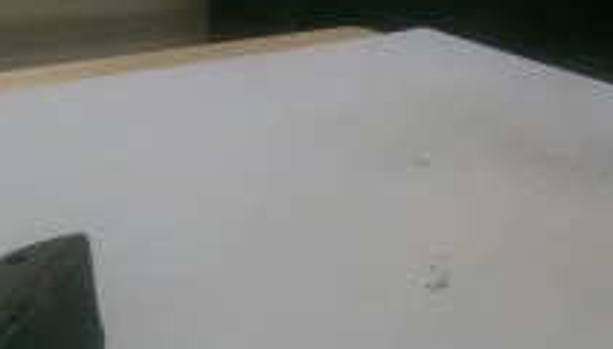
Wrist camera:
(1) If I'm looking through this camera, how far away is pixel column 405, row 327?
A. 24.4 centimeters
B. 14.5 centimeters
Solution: A
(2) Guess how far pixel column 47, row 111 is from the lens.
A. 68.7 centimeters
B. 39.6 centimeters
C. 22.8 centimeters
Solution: B
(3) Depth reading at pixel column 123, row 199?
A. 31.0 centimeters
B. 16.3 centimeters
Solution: A
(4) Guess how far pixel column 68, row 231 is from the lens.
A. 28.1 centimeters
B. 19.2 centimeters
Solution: A
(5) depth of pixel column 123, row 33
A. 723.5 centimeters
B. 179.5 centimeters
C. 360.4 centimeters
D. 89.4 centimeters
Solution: B
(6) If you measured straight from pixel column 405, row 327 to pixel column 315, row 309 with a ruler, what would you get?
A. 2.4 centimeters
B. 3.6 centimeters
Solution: B
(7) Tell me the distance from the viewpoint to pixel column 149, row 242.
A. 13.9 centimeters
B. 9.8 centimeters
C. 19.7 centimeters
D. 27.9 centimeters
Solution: D
